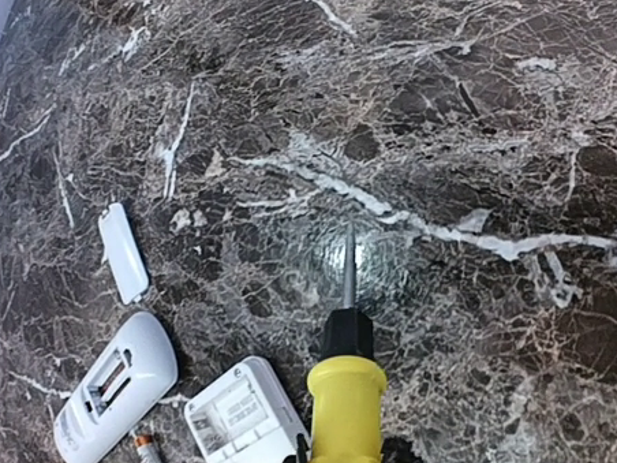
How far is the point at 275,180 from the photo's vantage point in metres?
0.22

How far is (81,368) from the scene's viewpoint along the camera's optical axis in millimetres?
290

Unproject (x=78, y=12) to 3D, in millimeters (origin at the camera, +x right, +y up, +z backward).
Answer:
(-227, 211, -386)

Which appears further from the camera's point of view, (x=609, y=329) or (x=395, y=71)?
(x=395, y=71)

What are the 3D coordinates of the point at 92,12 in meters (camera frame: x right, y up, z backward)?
(-0.201, 0.198, -0.366)

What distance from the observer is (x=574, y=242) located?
0.475 ft

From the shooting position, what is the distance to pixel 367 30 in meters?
0.20

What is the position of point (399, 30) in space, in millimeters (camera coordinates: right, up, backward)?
(40, 90, -195)

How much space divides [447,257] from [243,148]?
0.12 metres

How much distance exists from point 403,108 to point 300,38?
0.07m

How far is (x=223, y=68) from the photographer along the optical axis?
25.1cm

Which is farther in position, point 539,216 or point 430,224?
point 430,224

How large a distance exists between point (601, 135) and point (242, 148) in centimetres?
16.6

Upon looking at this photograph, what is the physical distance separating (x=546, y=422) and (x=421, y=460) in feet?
0.17

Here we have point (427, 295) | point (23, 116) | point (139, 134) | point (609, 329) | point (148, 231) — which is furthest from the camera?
point (23, 116)

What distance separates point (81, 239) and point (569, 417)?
31.1 cm

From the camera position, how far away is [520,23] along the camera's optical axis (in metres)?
0.16

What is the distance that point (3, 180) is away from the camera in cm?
41.8

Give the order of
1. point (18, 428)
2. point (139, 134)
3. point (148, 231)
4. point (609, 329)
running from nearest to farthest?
point (609, 329)
point (148, 231)
point (139, 134)
point (18, 428)

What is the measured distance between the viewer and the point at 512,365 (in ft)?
0.49

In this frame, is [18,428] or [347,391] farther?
[18,428]

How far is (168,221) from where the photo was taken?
256 millimetres

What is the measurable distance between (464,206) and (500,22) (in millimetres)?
80
